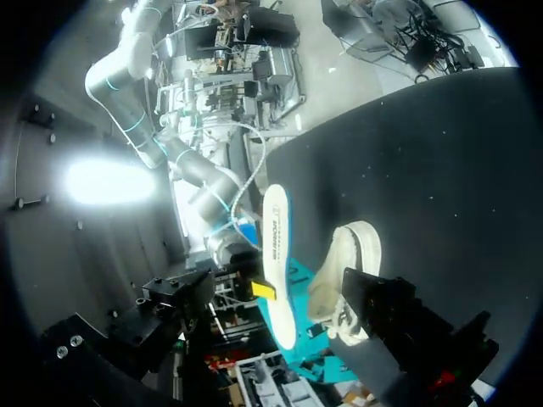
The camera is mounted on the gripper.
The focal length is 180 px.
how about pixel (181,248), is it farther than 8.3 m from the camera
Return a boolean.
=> False
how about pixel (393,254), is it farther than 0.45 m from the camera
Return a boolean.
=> False
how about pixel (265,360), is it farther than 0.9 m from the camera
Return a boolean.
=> True
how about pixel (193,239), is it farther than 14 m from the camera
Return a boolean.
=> False
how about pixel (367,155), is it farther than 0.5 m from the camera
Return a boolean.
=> False
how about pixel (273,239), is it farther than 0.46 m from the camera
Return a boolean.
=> False
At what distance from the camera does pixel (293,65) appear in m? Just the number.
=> 1.44
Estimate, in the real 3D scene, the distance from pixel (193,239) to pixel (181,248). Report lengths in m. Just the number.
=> 0.54
